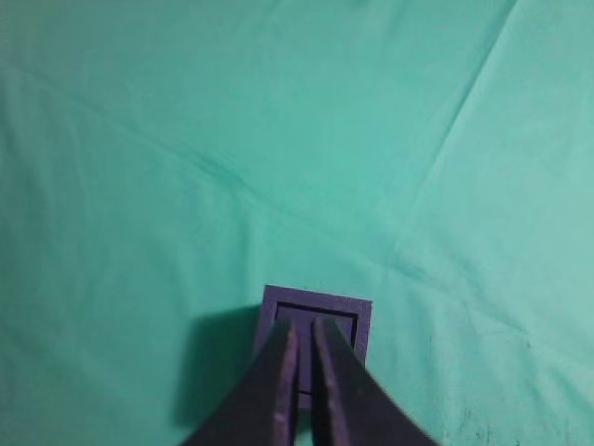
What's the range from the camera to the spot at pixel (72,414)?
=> 44.9 cm
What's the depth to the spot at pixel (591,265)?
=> 42.8 cm
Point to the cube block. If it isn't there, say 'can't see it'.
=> (316,298)
